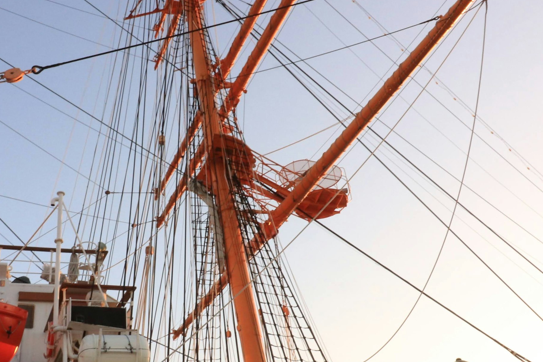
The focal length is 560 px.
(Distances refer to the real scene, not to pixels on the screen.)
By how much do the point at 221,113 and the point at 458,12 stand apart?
6.10 metres

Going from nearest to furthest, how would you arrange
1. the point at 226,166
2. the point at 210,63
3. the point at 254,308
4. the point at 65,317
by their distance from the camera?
the point at 65,317, the point at 254,308, the point at 226,166, the point at 210,63

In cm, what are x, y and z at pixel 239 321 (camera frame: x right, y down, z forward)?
(-73, 306, 1183)

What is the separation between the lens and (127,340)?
24.4ft

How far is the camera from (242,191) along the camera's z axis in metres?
13.9

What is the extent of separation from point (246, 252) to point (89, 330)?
5.08m

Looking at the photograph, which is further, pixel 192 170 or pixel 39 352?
pixel 192 170

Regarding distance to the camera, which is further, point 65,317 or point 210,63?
point 210,63

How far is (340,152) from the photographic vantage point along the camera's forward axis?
13.5 m

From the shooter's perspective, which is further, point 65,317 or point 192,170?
point 192,170

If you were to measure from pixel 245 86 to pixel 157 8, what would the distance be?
16.4ft

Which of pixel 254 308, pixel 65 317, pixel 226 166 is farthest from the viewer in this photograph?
pixel 226 166

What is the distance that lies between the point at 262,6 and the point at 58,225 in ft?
33.6

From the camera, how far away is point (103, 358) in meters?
7.25

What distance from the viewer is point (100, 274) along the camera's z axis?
41.4 ft

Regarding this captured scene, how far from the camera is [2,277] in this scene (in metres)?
10.2

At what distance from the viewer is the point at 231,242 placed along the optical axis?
13.1m

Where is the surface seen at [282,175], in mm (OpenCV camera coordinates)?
(211, -117, 14985)

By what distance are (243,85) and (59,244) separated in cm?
976

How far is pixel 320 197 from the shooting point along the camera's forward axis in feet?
50.0

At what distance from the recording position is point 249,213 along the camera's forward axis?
13.6m

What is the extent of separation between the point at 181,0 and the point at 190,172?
6508mm

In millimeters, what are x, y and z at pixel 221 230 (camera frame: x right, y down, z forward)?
(-1313, 1268, 13849)
